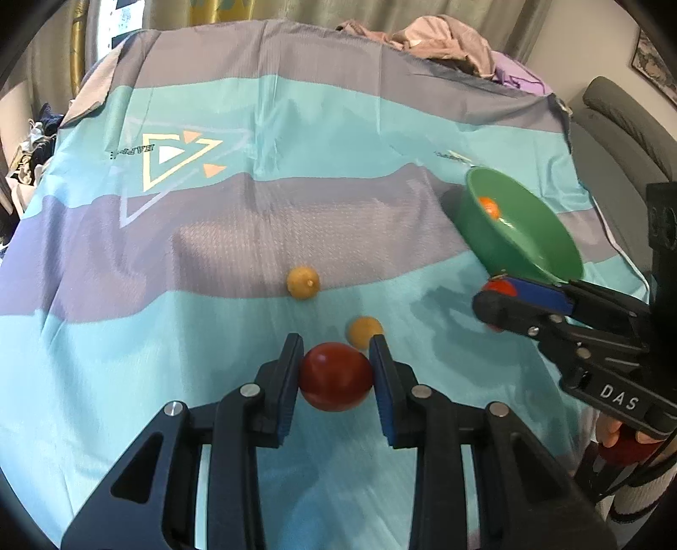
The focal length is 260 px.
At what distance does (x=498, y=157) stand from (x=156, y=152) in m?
0.729

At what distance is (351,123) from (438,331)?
0.383 m

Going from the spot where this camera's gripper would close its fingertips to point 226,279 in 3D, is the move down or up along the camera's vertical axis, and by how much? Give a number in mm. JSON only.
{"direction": "up", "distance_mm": 32}

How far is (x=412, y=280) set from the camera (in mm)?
236

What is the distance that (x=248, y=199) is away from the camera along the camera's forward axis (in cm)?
22.7

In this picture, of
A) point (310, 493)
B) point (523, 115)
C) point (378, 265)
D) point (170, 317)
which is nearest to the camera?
point (310, 493)

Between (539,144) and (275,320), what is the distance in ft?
2.569

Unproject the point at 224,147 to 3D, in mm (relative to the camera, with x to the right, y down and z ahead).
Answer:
(-164, -184, 311)

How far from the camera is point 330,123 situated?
0.385 m

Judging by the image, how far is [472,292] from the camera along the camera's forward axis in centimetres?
22.6

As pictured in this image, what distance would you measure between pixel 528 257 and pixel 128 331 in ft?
1.110

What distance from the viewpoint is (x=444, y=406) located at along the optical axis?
68 millimetres

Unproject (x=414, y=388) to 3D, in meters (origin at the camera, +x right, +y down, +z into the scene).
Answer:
(0.025, 0.037, 0.078)

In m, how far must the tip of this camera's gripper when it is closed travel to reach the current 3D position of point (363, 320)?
0.062

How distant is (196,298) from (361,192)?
0.198 m

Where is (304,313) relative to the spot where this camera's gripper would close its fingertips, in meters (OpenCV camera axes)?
(-0.027, -0.006, 0.071)

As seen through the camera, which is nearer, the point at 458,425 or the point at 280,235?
the point at 458,425

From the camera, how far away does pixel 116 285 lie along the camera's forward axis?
0.161m

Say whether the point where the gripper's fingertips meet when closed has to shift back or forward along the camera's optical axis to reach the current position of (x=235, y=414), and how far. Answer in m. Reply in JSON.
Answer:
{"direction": "back", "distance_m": 0.067}

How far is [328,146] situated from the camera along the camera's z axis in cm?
35.8

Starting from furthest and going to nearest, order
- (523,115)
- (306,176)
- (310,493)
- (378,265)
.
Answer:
(523,115), (306,176), (378,265), (310,493)

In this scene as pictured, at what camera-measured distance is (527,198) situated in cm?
31.2

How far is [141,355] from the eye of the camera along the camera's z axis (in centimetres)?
13.1

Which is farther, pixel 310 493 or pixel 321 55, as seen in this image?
pixel 321 55

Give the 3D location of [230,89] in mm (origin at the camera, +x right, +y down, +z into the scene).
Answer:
(-179, -308, 318)

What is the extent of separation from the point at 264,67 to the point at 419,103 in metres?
0.339

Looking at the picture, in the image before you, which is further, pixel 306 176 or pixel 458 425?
pixel 306 176
